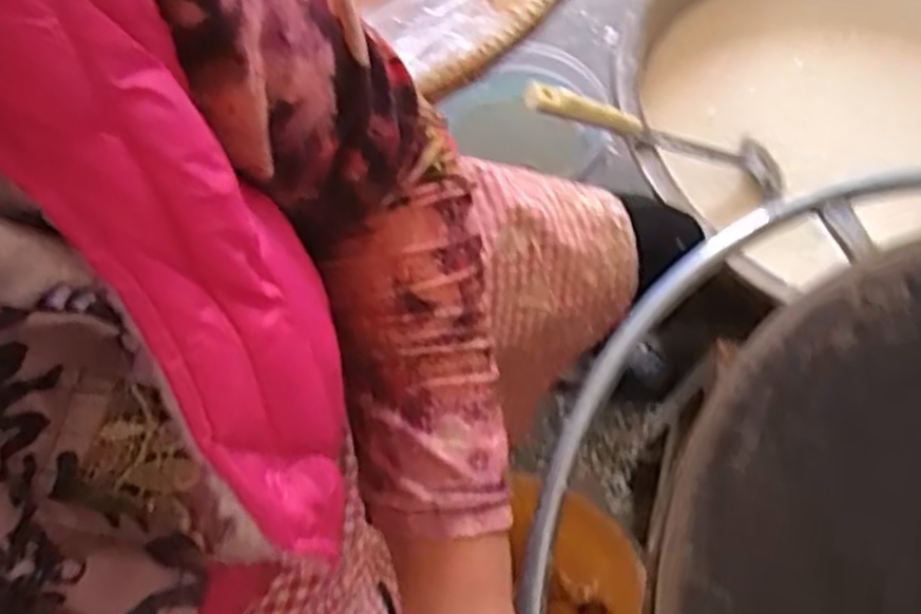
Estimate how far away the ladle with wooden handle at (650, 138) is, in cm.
80.9
